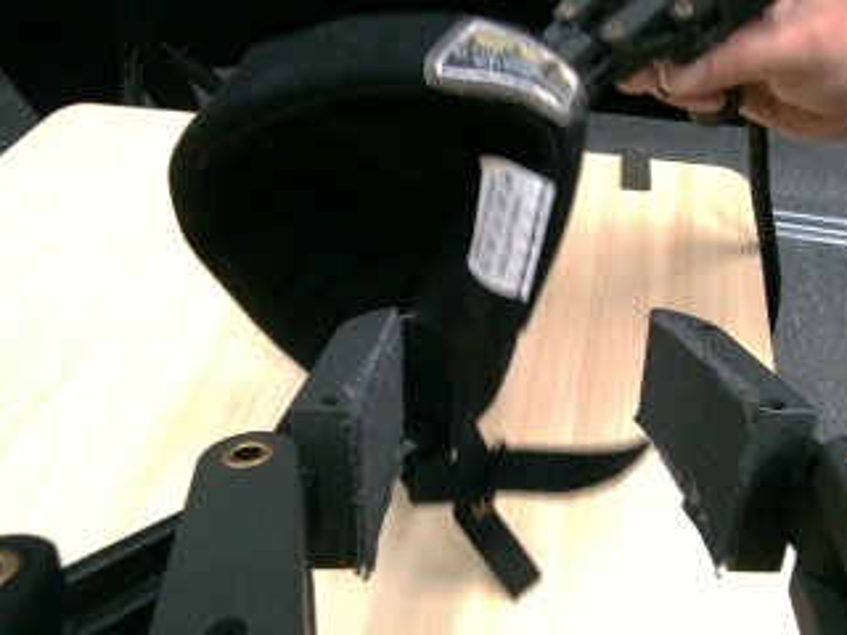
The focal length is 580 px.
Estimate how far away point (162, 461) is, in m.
0.30
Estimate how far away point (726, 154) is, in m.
1.45
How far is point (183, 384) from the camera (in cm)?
32.6
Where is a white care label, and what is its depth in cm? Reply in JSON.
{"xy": [512, 228], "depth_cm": 17.9}
